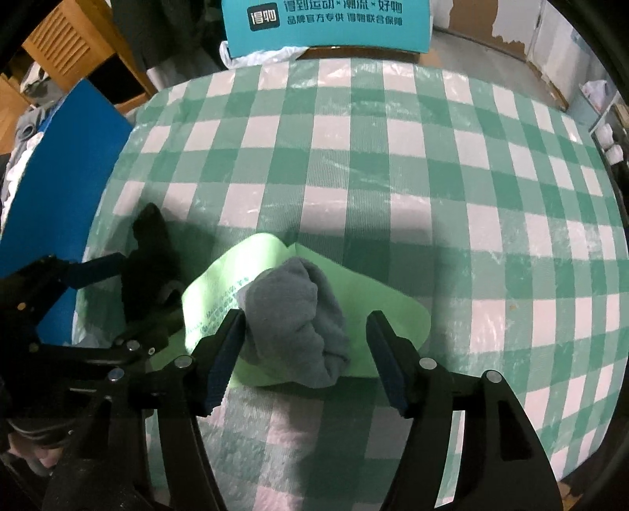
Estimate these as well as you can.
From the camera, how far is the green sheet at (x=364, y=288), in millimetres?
About 137 mm
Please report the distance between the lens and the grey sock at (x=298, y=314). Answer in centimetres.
About 10.2 cm
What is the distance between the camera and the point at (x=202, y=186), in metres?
About 0.178 m
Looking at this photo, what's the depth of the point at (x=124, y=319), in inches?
About 5.9 in
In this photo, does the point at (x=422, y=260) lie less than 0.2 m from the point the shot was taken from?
Yes
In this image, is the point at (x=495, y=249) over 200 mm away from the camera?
No
